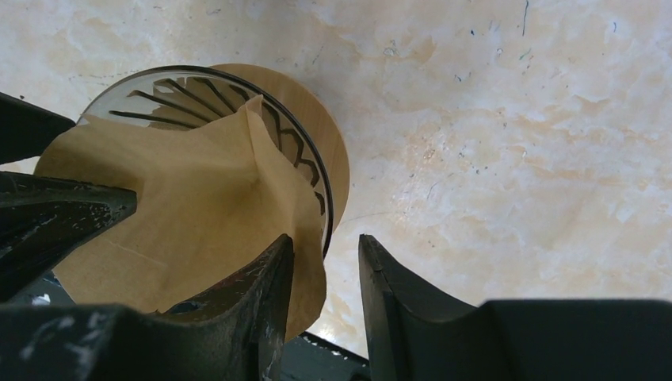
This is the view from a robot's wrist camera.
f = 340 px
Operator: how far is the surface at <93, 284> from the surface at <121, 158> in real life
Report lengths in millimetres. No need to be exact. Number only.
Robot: 52
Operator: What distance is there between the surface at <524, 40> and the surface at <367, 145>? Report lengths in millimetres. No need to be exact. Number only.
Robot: 143
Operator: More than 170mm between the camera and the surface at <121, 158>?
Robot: no
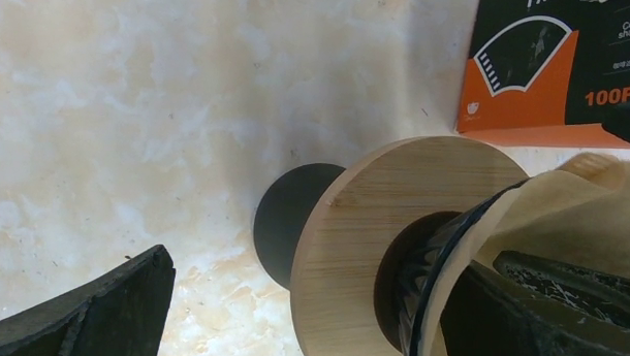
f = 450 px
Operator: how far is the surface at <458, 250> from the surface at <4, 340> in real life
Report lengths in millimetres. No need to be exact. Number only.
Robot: 98
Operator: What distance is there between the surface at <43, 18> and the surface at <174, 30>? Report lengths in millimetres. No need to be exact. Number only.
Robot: 71
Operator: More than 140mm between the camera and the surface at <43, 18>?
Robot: yes
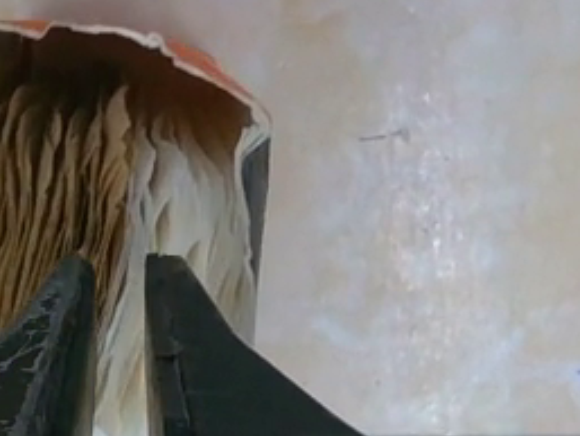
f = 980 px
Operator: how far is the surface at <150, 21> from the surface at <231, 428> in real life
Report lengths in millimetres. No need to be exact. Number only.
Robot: 198
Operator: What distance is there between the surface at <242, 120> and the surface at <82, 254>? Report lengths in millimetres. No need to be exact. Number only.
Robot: 36
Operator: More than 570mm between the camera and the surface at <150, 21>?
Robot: no
